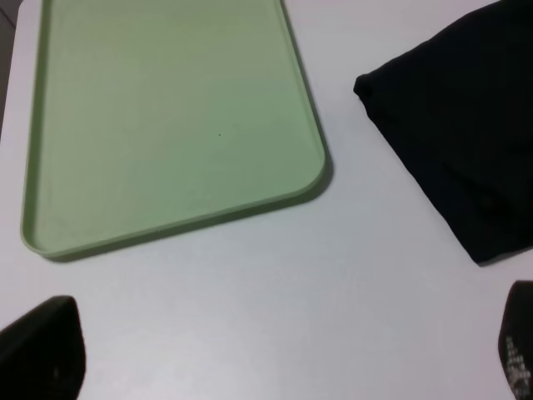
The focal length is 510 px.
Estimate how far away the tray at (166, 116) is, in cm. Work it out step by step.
Real span ≈ 27.7 cm
Edges: (31, 130), (321, 130)
Apparent span = 321 - 31 = 290 px
Depth = focal length × real span / apparent span = 510 × 27.7 / 290 = 48.7 cm
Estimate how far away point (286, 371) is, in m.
0.347
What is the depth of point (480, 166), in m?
0.386
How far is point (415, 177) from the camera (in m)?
0.400
